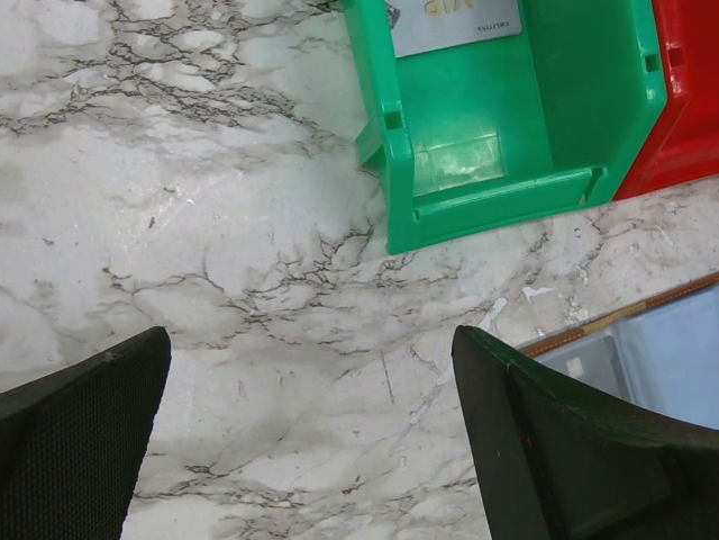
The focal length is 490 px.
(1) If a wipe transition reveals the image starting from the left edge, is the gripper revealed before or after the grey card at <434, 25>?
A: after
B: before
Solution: B
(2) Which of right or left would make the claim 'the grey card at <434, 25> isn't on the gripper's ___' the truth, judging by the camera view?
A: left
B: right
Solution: A
